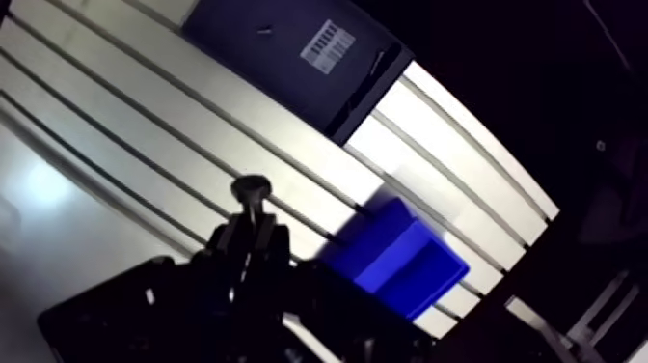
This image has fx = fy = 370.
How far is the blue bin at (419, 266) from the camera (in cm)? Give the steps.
Real size ≈ 12.3 cm
Opposite edges: (362, 230), (436, 300)
Size in the image = √((436 - 362)² + (300 - 230)²) = 102 px
Depth = focal length · real size / size in the image = 370 · 12.3 / 102 = 44.6 cm
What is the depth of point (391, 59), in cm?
36.0
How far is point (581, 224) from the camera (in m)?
1.014
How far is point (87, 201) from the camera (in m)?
0.408
